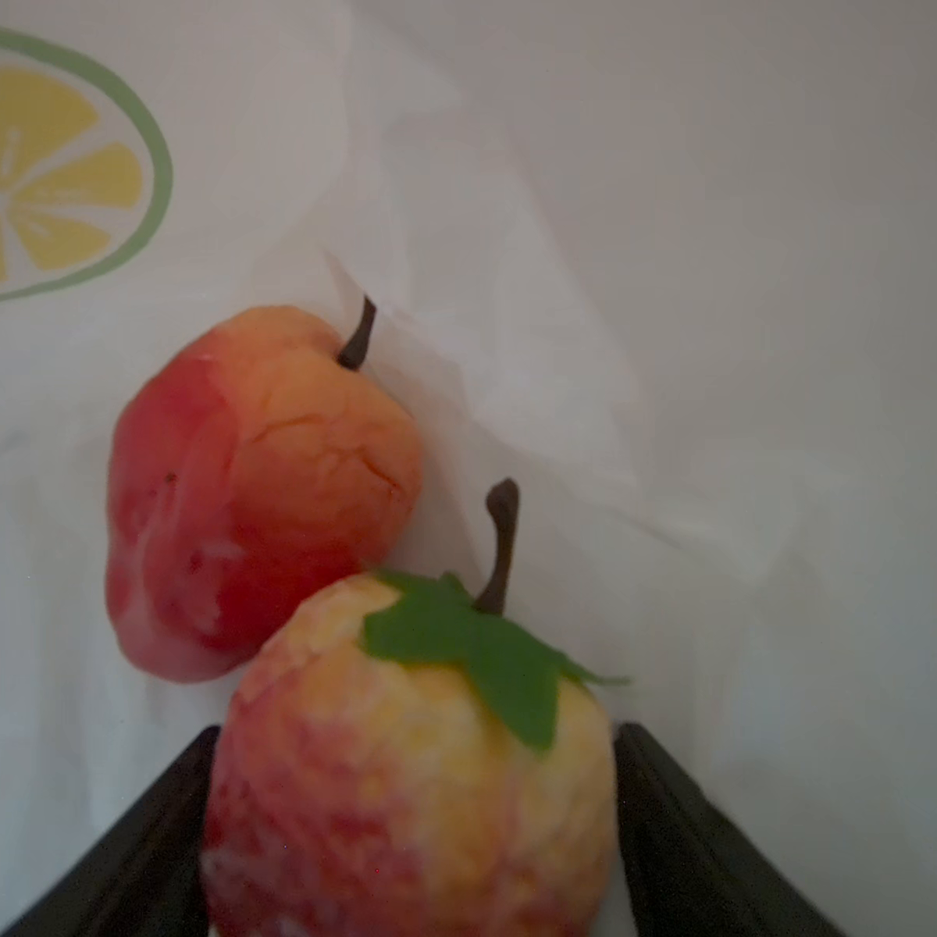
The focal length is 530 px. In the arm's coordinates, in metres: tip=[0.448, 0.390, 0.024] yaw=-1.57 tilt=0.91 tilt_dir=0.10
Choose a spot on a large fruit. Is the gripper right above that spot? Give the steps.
Large fruit: at (267, 454)
Where the gripper would land: (415, 757)
Gap right in the picture ≈ -0.021 m
Gap up in the picture ≈ 0.044 m
Picture right, in the arm's axes = (cos(yaw), sin(yaw)) = (cos(-1.57), sin(-1.57)) = (0.001, -1.000)
Picture up, in the arm's axes = (-sin(yaw), cos(yaw)) = (1.000, 0.001)
Move = gap right × picture right + gap up × picture up = -0.021 × (0.001, -1.000) + 0.044 × (1.000, 0.001) = (0.044, 0.021) m
New position = tip + move = (0.448, 0.390) + (0.044, 0.021) = (0.492, 0.411) m
Length of the move = √(0.044² + 0.021²) = 0.049 m
Lined up (within 0.02 m)? 0.049 ≥ 0.02, so no
